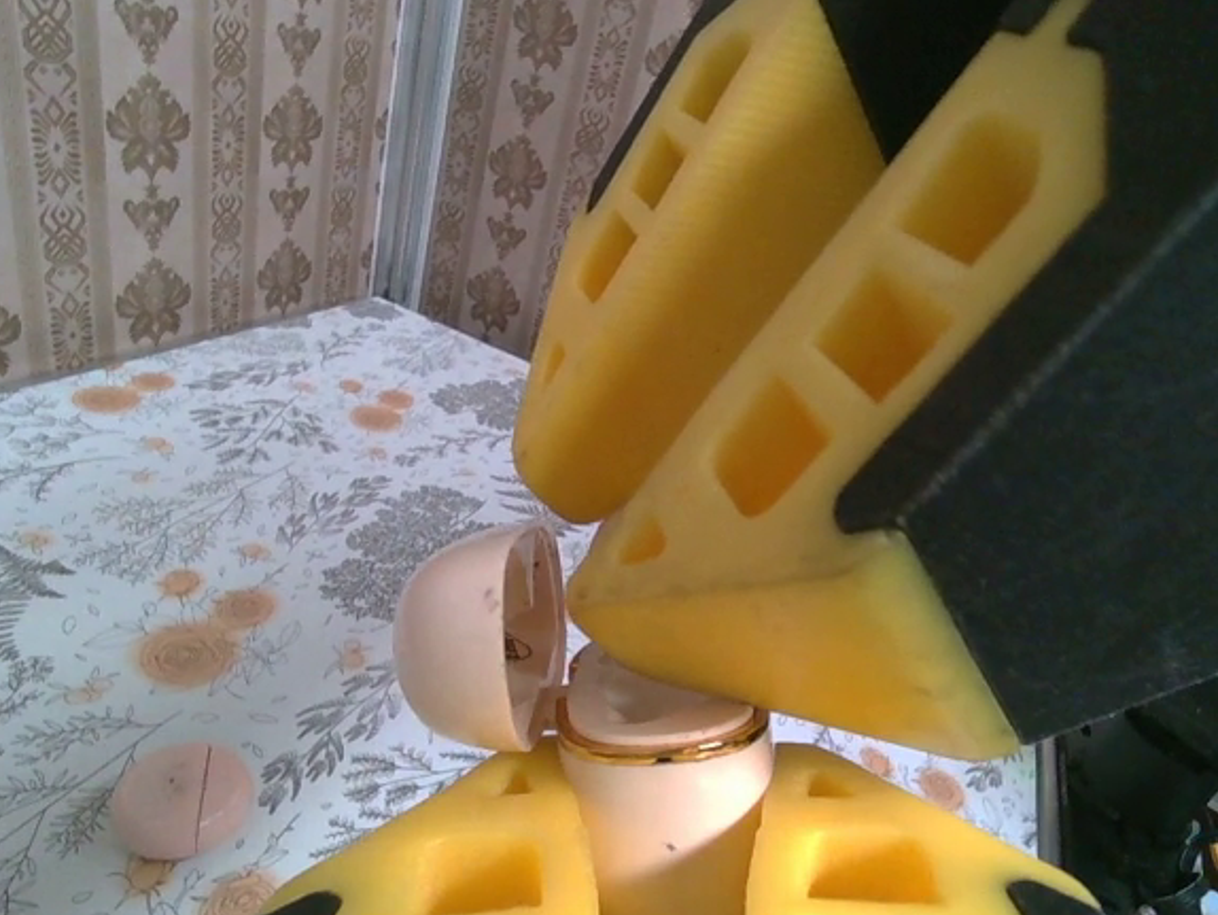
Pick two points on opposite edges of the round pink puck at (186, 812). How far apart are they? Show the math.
Actual size ≈ 4.6 cm
Edge pixels: (165, 748), (200, 853)
Apparent size = sqrt((200 - 165)^2 + (853 - 748)^2) = 111 px
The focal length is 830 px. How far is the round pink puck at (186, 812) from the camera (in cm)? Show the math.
Distance = focal length * actual size / apparent size = 830 * 4.6 / 111 = 34.4 cm
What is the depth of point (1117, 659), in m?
0.07
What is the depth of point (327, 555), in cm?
50.0
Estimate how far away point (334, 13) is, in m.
0.71
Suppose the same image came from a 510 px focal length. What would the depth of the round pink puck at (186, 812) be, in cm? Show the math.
Distance = focal length * actual size / apparent size = 510 * 4.6 / 111 = 21.1 cm
